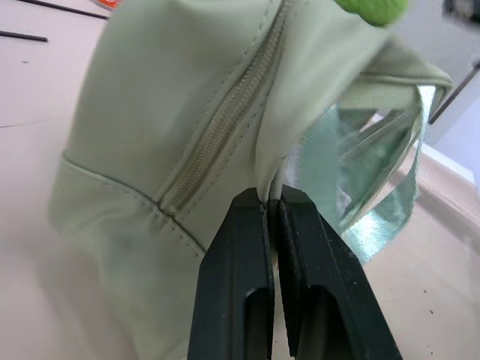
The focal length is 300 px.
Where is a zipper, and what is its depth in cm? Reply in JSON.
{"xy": [234, 106], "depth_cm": 9.6}
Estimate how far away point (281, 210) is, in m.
0.076
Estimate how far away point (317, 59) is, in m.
0.086
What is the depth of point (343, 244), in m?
0.067
